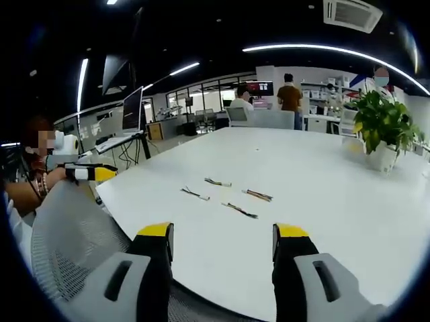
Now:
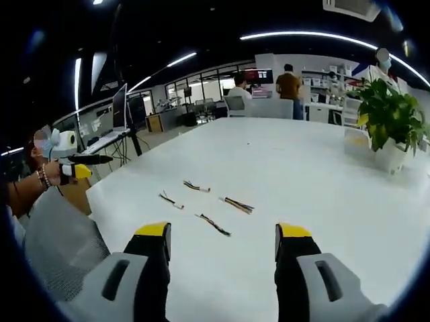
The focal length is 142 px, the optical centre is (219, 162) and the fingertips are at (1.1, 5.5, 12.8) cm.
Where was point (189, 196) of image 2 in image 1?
[212, 190]
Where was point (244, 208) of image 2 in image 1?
[266, 198]
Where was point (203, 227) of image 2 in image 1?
[229, 213]
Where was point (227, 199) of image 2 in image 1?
[249, 191]
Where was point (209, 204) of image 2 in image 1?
[233, 195]
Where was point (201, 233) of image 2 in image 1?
[228, 219]
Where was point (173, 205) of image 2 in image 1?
[198, 197]
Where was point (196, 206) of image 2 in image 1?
[221, 197]
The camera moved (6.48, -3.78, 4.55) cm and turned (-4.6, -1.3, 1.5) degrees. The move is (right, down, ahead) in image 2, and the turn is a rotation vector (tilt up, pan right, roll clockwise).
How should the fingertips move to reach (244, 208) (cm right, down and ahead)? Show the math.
Match in image 1: (266, 198)
Lens distortion: small
With the camera's turn undone = (266, 198) rotated by (4.6, 1.3, -1.5) degrees = (270, 185)
Parallax in x = 270 - 244 = 26 px
Pixels from centre = 270 - 219 = 51 px
Depth = (focal length · move right - pixels from centre · move ahead) / parallax = (142 · 6.48 - 51 · 4.55) / 26 = (920.16 - 232.05) / 26 = 688.11 / 26 = 26.5 cm
Right of the camera ≈ 4.9 cm
Down from the camera ≈ 9.3 cm
Offset = (right, down, depth) - fingertips = (4.9, 9.3, 26.5) - (1.1, 5.5, 12.8) = (3.8, 3.8, 13.7) cm
Would the fingertips close on that exact spot? no
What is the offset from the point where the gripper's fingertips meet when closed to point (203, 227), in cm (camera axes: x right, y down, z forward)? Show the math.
Match in image 1: (229, 213)
Lens distortion: too large to triangulate
Depth ≈ 24.5 cm
Right of the camera ≈ -3.1 cm
Down from the camera ≈ 12.3 cm
Offset = (right, down, depth) - fingertips = (-3.1, 12.3, 24.5) - (1.1, 5.5, 12.8) = (-4.2, 6.8, 11.7) cm
Would the fingertips close on that exact spot? no
